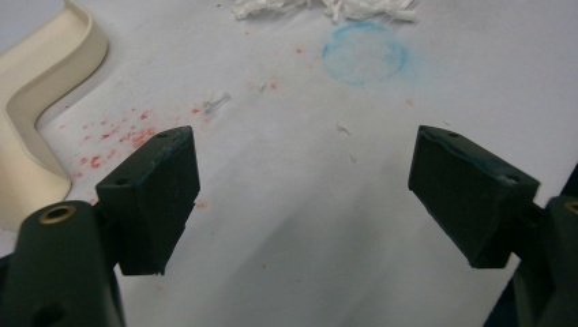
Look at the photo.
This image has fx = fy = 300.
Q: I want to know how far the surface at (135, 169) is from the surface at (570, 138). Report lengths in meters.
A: 0.161 meters
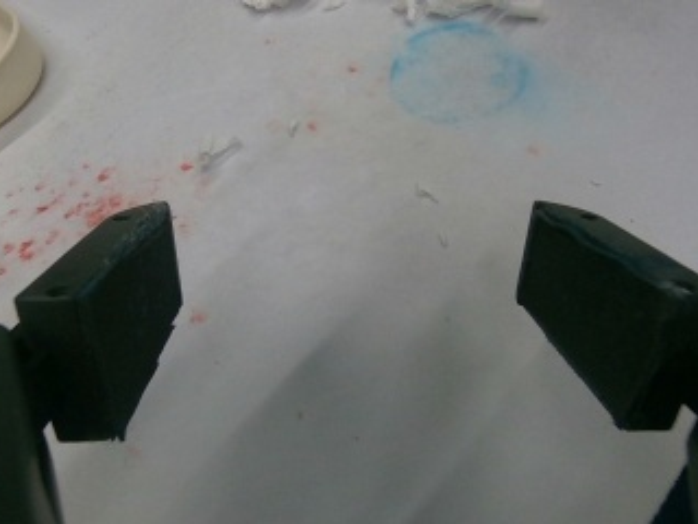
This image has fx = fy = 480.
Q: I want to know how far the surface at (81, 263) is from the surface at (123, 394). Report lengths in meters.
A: 0.023 meters
